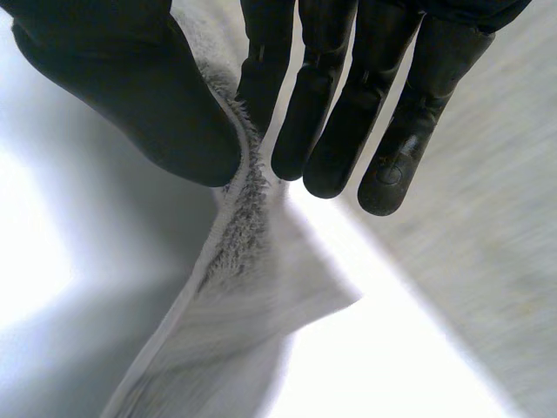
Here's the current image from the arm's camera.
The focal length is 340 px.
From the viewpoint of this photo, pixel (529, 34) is 21.4 inches away.
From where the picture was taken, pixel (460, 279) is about 23.6 inches away.
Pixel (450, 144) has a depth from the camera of 23.8 inches.
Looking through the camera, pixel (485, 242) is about 22.9 inches away.
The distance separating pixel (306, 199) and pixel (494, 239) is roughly 12.8 inches.
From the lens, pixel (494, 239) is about 22.6 inches away.
